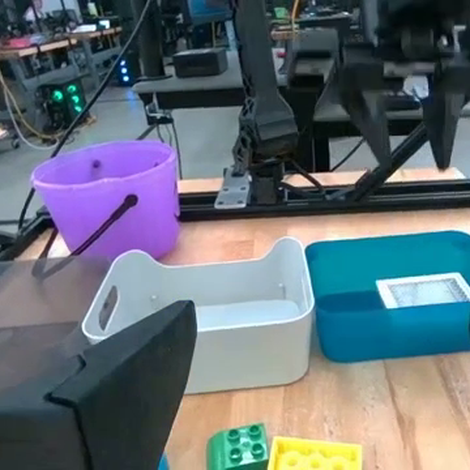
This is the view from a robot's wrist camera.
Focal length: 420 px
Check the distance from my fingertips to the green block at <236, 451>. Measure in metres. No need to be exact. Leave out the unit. 0.25
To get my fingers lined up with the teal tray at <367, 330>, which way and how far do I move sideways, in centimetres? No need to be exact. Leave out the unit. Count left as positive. -6
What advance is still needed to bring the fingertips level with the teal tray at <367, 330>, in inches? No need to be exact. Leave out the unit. 9
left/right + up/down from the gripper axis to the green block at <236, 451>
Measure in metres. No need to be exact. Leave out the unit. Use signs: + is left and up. (0.05, -0.20)
